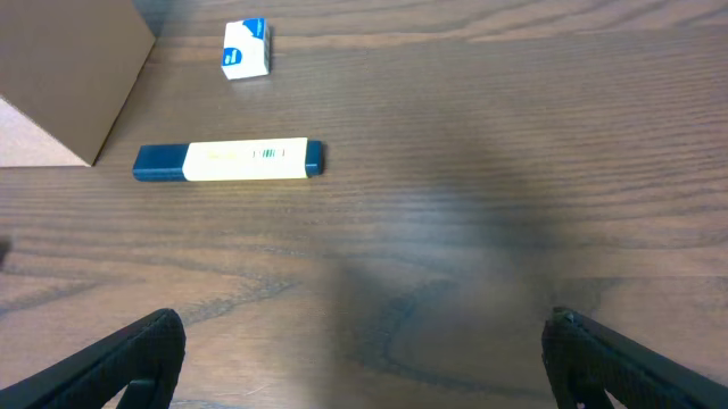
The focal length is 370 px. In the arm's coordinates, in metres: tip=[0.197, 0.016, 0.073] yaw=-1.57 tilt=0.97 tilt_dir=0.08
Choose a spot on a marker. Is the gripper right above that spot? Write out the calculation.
Marker: pixel (228, 161)
Spot straight below the gripper: (381, 374)
Offset right in the picture: about -0.089 m
Offset up in the picture: about 0.115 m
Picture right, in the arm's axes = (cos(yaw), sin(yaw)) = (cos(-1.57), sin(-1.57)) = (0.001, -1.000)
Picture up, in the arm's axes = (-sin(yaw), cos(yaw)) = (1.000, 0.001)
Move = offset right * picture right + offset up * picture up = -0.089 * (0.001, -1.000) + 0.115 * (1.000, 0.001) = (0.115, 0.089) m
Goal = tip + move = (0.197, 0.016) + (0.115, 0.089) = (0.312, 0.105) m
Distance to move = sqrt(0.115^2 + 0.089^2) = 0.145 m
Lined up (within 0.02 m)? 0.145 >= 0.02, so no
